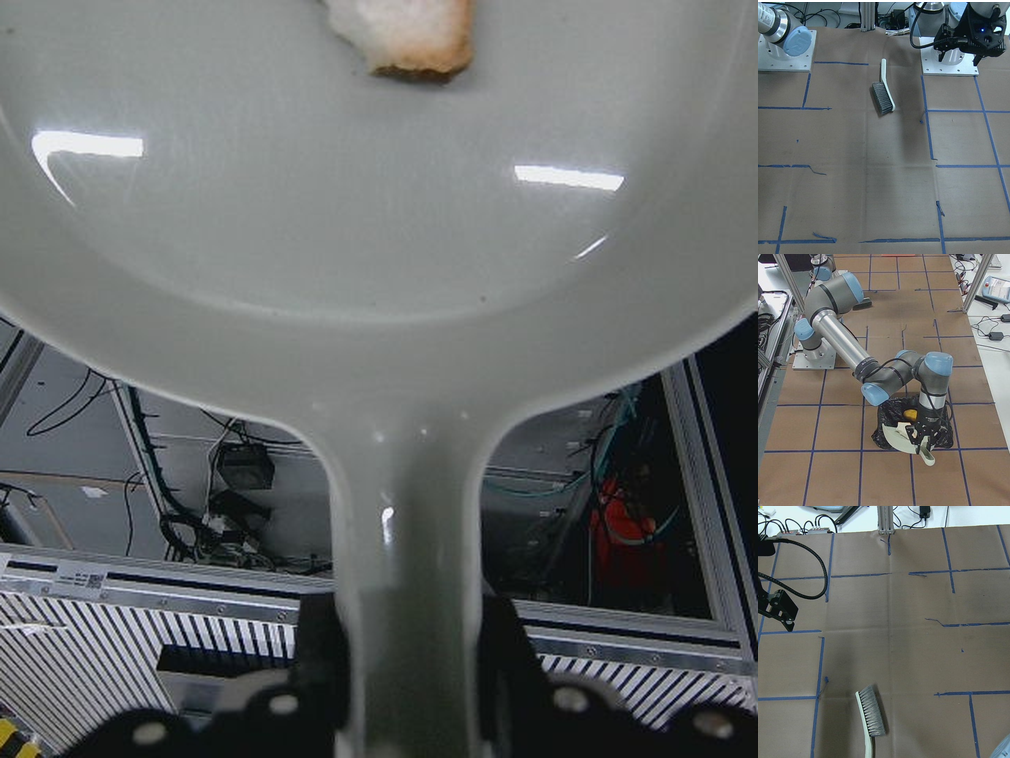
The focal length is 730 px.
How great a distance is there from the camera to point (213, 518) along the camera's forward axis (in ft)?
6.778

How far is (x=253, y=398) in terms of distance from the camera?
15.9 centimetres

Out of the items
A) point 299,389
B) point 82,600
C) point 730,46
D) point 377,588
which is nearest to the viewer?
point 377,588

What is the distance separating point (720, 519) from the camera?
1.058 m

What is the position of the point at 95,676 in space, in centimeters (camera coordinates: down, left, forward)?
(47.6, 45.2, 115.7)

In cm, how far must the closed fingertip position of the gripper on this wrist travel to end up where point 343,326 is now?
8.1

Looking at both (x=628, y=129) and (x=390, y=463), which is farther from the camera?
(x=628, y=129)

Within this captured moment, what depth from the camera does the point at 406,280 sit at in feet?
0.654

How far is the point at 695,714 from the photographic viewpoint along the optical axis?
10.9cm

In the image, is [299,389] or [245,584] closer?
[299,389]

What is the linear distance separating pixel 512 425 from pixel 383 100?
0.095 metres

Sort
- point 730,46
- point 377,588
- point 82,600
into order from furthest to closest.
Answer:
point 82,600 → point 730,46 → point 377,588

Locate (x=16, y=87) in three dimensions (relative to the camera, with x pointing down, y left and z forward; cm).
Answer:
(-7.2, 9.0, 17.8)

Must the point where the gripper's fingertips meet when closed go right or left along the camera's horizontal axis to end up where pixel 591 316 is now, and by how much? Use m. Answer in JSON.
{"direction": "right", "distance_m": 0.044}

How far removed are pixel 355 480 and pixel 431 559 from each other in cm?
2.2

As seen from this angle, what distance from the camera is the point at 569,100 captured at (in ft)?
0.636

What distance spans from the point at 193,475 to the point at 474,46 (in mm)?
1881

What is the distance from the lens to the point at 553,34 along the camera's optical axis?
18.9cm

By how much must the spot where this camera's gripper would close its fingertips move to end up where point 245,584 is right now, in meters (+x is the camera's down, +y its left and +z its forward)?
(0.211, 0.181, 0.799)

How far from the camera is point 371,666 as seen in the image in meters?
0.133

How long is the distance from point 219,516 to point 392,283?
1.958 metres

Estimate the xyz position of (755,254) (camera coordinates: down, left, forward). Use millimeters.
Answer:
(-27, -82, 162)

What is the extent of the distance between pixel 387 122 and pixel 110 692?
1.261m

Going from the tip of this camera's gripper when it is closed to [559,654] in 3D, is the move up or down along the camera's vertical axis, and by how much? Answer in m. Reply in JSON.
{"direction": "down", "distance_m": 0.282}

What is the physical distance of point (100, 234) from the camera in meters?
0.186

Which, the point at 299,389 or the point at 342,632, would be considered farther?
the point at 299,389

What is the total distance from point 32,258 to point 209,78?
65 millimetres
